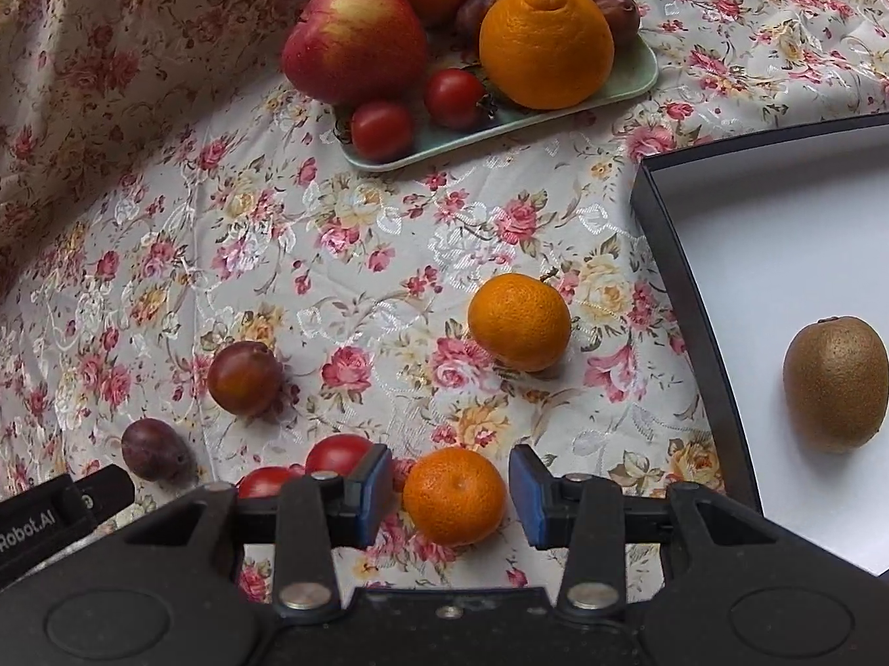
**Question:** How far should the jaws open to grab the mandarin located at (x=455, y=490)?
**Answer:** 3.9 cm

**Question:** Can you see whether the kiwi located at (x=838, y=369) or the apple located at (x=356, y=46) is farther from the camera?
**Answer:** the apple

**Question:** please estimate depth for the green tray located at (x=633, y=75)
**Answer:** 23.5 cm

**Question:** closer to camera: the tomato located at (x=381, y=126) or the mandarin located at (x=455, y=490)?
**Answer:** the mandarin

